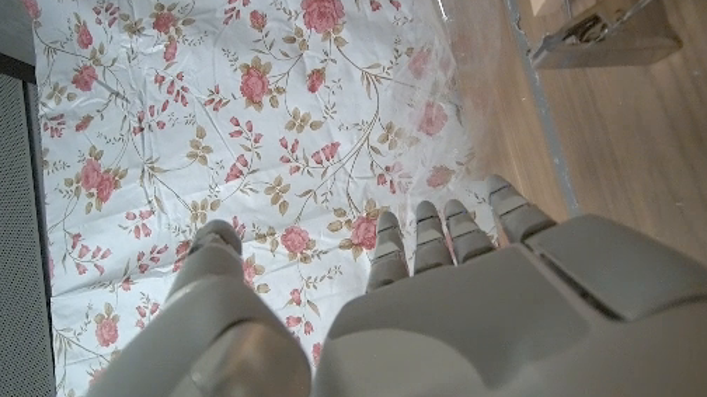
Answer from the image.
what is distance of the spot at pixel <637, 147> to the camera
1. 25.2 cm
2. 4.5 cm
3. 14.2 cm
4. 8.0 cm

3. 14.2 cm

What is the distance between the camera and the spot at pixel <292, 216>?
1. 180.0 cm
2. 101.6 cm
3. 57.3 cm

3. 57.3 cm

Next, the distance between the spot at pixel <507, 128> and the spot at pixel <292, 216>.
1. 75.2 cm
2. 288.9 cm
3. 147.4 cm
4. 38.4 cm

4. 38.4 cm

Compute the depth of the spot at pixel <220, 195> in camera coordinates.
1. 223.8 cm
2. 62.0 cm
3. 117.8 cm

2. 62.0 cm

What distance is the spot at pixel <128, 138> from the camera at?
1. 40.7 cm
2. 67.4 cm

2. 67.4 cm

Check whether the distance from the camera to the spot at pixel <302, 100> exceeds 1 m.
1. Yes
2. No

2. No

